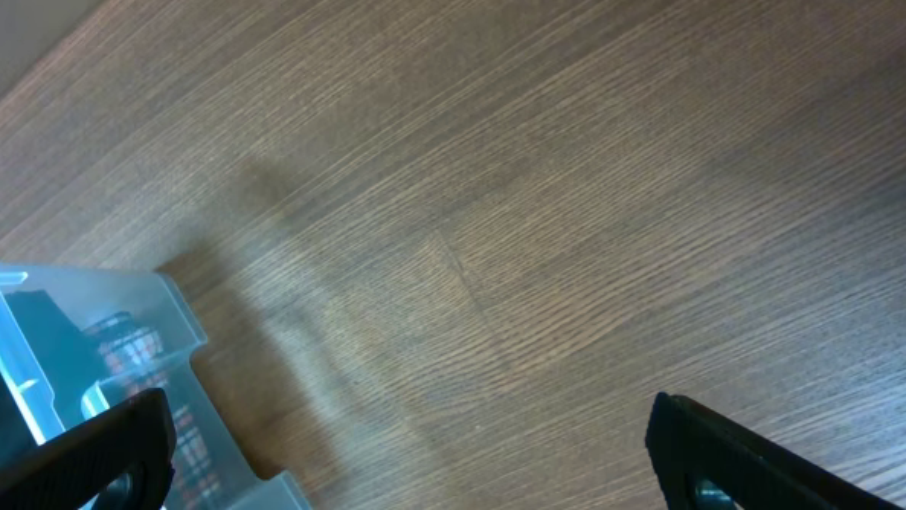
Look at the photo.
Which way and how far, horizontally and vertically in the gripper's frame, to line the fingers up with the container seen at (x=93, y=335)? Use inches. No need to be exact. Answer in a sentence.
Move 8 in to the left and 4 in down.

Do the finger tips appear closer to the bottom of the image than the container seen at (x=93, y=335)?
Yes.

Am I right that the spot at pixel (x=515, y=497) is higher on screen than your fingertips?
No.

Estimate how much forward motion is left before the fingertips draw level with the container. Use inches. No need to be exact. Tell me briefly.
Roughly 7 in.

